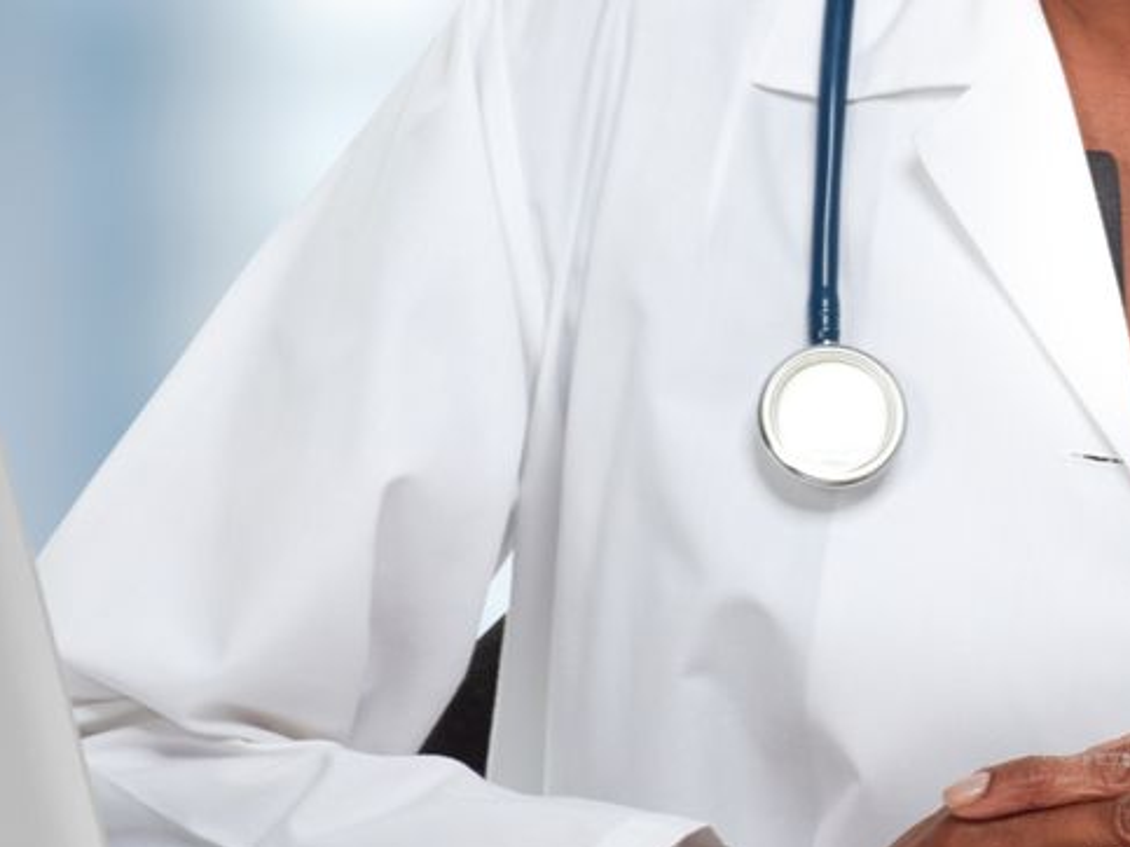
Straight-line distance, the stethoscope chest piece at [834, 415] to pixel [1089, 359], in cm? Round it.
9
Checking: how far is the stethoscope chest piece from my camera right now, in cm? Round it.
144
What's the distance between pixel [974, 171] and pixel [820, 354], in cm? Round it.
10
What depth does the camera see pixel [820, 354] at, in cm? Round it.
143
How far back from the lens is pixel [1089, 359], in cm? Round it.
145
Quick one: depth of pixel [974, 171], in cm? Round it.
147
